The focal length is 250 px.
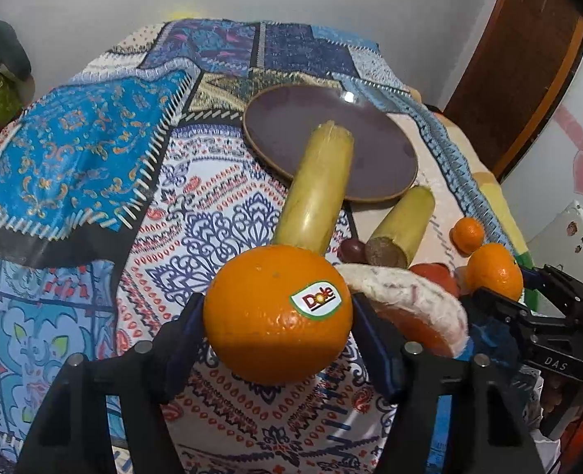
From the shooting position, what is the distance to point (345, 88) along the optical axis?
15.05 inches

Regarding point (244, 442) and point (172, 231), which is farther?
point (172, 231)

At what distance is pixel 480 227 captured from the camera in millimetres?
210

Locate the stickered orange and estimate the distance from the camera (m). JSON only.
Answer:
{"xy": [277, 314], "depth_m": 0.084}

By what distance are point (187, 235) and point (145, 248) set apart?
3.1 cm

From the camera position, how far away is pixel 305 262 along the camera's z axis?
10.1 cm

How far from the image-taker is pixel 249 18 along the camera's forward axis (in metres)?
0.901

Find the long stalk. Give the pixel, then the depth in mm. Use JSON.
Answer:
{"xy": [316, 191], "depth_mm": 157}

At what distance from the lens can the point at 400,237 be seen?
0.151 meters

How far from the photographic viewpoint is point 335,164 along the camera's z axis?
16.5 centimetres

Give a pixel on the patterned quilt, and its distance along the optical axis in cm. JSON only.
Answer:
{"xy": [73, 180], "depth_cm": 15.1}

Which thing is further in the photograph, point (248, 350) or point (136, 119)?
point (136, 119)

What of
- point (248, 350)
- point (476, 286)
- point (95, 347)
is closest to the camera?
point (248, 350)

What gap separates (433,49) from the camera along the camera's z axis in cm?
127.7

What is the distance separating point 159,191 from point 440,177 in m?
0.323

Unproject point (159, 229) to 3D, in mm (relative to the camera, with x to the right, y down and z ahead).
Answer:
(-94, -5, 164)

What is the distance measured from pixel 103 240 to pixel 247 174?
4.93 inches

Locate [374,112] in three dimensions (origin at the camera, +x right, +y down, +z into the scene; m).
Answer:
(0.109, -0.159, 0.287)

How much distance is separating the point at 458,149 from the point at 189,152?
0.401 meters

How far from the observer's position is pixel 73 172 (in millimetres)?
154
